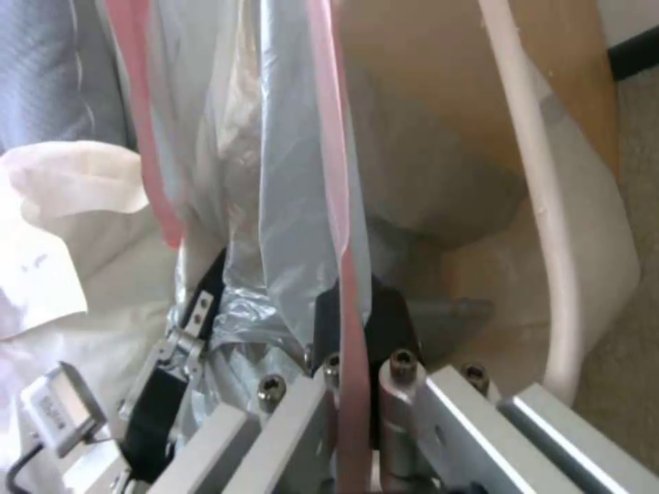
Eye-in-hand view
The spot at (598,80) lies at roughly 493 mm from the camera.
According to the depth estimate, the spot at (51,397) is 198 mm from the camera.
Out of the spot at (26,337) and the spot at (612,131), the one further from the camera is the spot at (612,131).
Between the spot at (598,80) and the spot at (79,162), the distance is 694 mm.
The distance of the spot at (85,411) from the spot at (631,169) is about 703 mm.
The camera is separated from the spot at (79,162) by 358 mm.
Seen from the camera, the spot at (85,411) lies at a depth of 202 mm.
